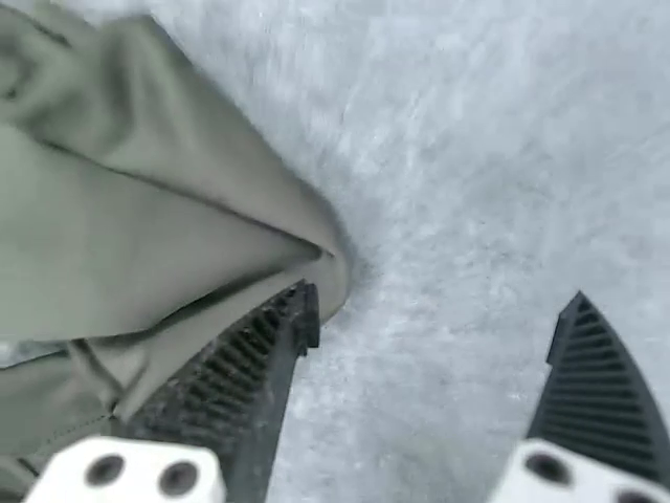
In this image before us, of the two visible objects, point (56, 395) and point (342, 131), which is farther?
point (342, 131)

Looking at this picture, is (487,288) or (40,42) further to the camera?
(487,288)

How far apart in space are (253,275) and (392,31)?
0.435 feet

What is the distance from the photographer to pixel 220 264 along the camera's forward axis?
6.67 inches

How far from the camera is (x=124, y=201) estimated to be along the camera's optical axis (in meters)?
0.17

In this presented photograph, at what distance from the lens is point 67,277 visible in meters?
0.16

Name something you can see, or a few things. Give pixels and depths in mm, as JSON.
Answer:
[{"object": "olive cloth", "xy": [126, 210], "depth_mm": 165}]

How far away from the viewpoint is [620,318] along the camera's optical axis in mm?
243

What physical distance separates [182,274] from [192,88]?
6.6 cm

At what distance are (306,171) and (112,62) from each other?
0.295 feet

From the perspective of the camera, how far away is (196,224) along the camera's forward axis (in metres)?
0.17

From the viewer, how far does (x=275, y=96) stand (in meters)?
0.22

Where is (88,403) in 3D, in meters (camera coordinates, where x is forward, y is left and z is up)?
(0.169, 0.085, -0.056)

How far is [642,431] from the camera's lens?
0.208 ft

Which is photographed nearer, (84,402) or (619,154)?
(84,402)

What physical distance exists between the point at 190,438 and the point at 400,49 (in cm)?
20.3

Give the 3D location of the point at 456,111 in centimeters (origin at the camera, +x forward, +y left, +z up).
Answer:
(22.8, -6.1, 6.4)

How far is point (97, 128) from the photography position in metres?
0.16
